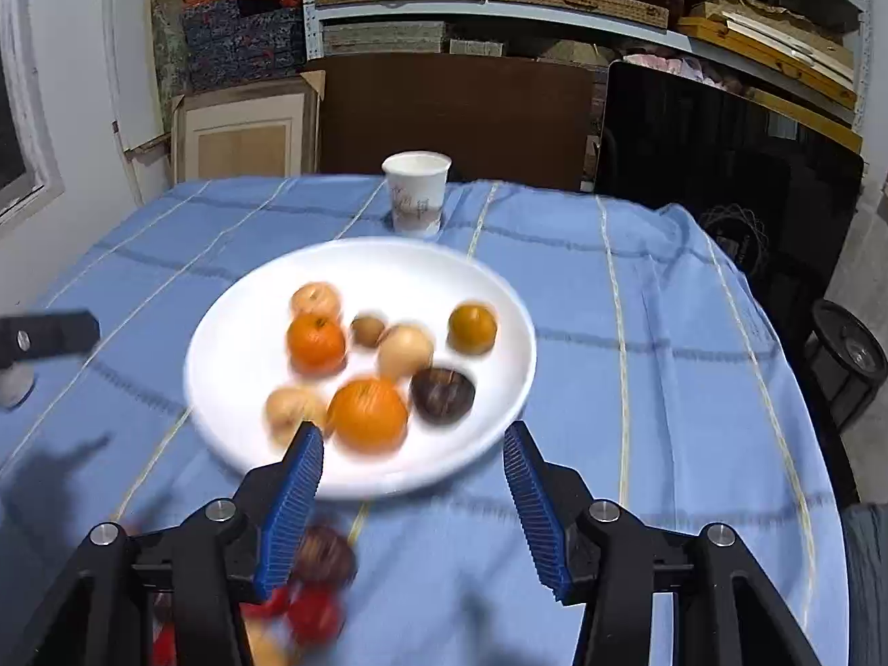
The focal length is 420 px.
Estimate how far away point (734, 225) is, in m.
0.953
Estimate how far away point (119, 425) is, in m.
0.264
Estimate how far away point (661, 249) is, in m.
0.440
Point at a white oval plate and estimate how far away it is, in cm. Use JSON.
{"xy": [237, 360], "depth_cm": 30.1}
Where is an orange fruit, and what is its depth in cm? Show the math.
Position in the image: (369, 415)
Edge pixels: (328, 415), (408, 415)
Size in pixels = 408 − 328 = 80 px
True size ≈ 4.7 cm
Depth = focal length × true size / size in pixels = 420 × 4.7 / 80 = 24.7 cm
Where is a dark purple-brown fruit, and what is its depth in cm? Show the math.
Position in the image: (440, 394)
Edge pixels: (442, 368), (442, 425)
Size in pixels = 425 − 368 = 57 px
True size ≈ 3.6 cm
Depth = focal length × true size / size in pixels = 420 × 3.6 / 57 = 26.5 cm
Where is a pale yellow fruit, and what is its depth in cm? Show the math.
Position in the image: (406, 348)
Edge pixels: (378, 352), (433, 352)
Size in pixels = 433 − 378 = 55 px
True size ≈ 3.8 cm
Depth = focal length × true size / size in pixels = 420 × 3.8 / 55 = 29.0 cm
